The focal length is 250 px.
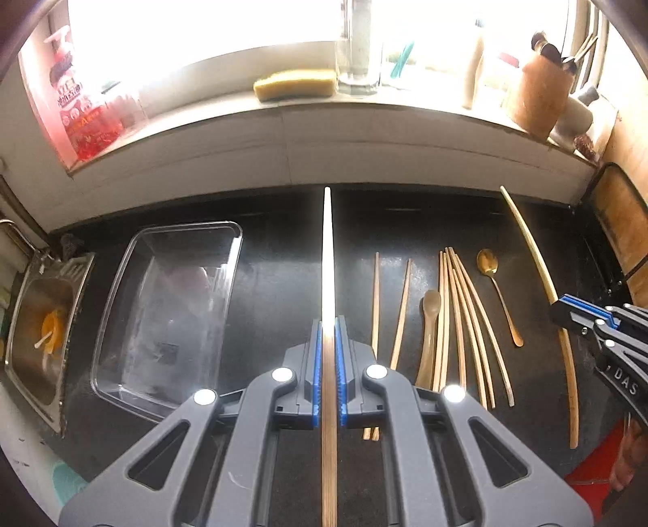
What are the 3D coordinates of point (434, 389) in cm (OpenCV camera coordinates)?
(12.7, 14.4, 23.9)

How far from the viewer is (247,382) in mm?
258

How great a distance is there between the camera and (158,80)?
247 mm

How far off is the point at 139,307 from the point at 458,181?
0.56 meters

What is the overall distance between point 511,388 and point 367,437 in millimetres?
204

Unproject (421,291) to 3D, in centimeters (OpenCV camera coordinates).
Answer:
(13.0, 3.7, 31.5)

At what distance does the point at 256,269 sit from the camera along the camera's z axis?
341 mm

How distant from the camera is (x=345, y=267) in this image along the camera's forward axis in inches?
13.34

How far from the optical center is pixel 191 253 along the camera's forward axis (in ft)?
1.16

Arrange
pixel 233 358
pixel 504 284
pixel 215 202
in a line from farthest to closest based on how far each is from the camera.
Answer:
pixel 215 202, pixel 504 284, pixel 233 358

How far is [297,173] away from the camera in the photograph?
355 millimetres

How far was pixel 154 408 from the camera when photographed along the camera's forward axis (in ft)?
0.73

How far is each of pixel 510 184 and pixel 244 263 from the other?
1.604 feet

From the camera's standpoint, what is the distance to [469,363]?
256mm

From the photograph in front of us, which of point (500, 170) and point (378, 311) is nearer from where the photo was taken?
point (378, 311)

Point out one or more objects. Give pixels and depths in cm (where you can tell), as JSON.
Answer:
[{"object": "sponge", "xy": [296, 83], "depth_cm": 24.7}, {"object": "white ledge", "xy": [410, 99], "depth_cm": 26.9}, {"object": "gold spoon", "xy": [490, 272], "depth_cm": 31.7}, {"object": "steel sink", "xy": [24, 324]}, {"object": "pale horn spoon", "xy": [430, 324], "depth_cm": 28.4}, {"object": "clear plastic tray", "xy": [122, 284]}]

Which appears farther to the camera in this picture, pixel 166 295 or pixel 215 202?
pixel 215 202

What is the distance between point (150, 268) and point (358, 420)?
1.335 feet
